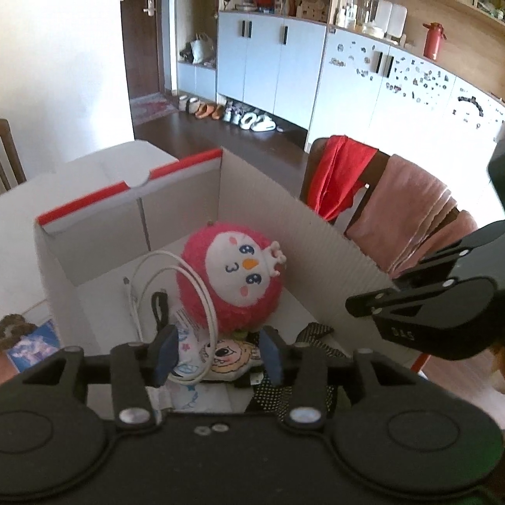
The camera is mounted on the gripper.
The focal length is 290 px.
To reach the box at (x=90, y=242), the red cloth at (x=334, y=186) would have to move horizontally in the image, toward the left.
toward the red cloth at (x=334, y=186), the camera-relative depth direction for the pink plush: farther
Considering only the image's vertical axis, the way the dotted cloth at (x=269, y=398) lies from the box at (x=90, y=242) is down.
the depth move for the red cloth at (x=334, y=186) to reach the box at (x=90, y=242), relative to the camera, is closer
